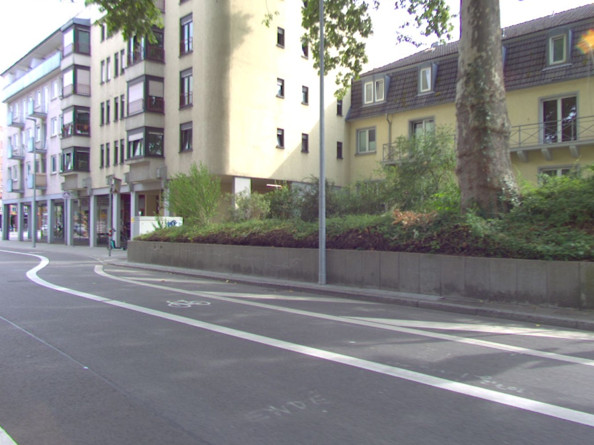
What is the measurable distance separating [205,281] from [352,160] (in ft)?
57.7

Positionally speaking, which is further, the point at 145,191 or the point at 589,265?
the point at 145,191

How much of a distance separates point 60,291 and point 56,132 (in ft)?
94.9

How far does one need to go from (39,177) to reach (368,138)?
26022 mm

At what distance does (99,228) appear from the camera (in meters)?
37.4

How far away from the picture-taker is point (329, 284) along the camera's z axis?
11.0m

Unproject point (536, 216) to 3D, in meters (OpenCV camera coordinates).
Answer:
(5.04, -0.13, 9.27)

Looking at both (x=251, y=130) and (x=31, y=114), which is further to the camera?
(x=31, y=114)

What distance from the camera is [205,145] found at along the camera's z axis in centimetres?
2183

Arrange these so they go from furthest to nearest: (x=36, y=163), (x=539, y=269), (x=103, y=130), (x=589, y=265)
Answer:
(x=36, y=163) > (x=103, y=130) > (x=539, y=269) > (x=589, y=265)

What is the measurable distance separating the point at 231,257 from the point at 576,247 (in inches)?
366

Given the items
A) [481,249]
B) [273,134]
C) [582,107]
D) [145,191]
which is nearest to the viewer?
[481,249]

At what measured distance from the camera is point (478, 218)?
933cm

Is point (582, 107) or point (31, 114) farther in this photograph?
point (31, 114)

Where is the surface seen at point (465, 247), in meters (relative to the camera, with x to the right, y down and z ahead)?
(3.41, 0.50, 9.03)

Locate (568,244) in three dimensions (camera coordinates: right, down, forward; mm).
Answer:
(4851, 387, 7874)

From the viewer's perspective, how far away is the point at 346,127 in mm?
28601

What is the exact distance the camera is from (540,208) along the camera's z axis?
366 inches

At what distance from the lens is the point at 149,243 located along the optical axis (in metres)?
17.5

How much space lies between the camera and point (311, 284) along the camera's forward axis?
36.8ft

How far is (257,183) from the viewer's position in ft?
83.6

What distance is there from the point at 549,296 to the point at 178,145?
1957cm

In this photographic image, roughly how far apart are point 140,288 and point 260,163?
1274 centimetres
